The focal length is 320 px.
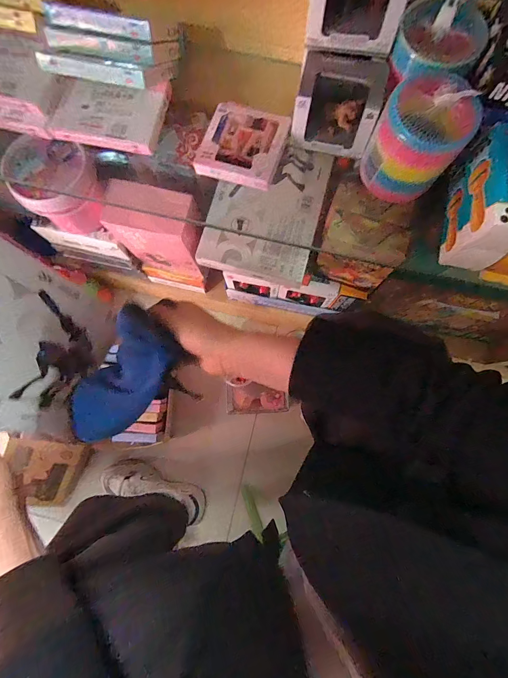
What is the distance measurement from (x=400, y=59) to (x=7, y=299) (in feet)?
1.65

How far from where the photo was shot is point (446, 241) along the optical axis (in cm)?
39.4

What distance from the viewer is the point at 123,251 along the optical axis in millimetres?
636

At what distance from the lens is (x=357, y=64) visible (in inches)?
14.41

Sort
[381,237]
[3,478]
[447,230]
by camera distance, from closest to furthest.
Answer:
[3,478], [447,230], [381,237]

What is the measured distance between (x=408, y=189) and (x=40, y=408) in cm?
53.0

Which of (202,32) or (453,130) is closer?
(453,130)

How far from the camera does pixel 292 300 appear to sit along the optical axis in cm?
69.7

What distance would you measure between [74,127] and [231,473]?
30.22 inches

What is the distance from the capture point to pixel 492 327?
2.161 feet

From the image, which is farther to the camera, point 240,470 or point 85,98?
point 240,470

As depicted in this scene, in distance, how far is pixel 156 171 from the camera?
1.965 ft

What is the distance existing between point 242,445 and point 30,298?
62.6cm

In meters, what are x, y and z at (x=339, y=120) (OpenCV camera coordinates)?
(0.108, -0.276, 0.398)

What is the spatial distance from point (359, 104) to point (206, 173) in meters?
0.20

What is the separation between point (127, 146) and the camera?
432 millimetres

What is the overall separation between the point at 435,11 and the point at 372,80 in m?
0.08

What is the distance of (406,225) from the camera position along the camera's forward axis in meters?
0.47

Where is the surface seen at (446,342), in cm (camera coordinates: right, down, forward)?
(46.3, 0.8, 75.6)

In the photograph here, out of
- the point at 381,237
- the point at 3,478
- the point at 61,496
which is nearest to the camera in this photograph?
the point at 3,478

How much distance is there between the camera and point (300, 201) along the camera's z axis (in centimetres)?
54.6

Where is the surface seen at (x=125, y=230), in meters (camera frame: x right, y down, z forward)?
(-0.224, -0.190, 0.549)

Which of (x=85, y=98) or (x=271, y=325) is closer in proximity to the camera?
(x=85, y=98)
